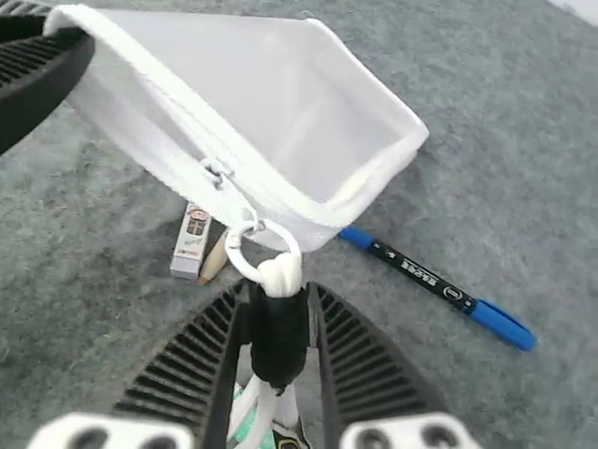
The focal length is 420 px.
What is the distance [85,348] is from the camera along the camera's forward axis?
23.5 cm

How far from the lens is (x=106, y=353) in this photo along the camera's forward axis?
0.235 metres

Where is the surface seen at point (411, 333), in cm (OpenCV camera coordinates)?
(6.3, 6.5, 25.3)

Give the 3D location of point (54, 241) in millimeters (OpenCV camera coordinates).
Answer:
(-153, 10, 257)

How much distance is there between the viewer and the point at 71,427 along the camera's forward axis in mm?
70

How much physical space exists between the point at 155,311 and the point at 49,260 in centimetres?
7.2

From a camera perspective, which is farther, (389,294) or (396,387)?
(389,294)

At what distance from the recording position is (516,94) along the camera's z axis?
0.338 meters

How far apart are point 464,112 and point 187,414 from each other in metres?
0.309

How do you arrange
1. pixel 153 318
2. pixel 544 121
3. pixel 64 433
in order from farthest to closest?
pixel 544 121 → pixel 153 318 → pixel 64 433

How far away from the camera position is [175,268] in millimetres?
241

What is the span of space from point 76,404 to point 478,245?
0.842 ft

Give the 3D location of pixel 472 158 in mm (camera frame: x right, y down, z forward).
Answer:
(121, -48, 308)

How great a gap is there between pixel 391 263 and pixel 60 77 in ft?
0.653

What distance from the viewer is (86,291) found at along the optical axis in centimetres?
24.7

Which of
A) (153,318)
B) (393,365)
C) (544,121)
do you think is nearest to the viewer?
(393,365)

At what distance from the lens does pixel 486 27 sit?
1.193 feet

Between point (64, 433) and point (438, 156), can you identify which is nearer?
point (64, 433)

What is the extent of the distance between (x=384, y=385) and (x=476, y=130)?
277 mm

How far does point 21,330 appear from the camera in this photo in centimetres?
23.6

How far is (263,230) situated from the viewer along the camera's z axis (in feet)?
0.512

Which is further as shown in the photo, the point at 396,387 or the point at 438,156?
the point at 438,156

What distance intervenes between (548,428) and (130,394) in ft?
0.814
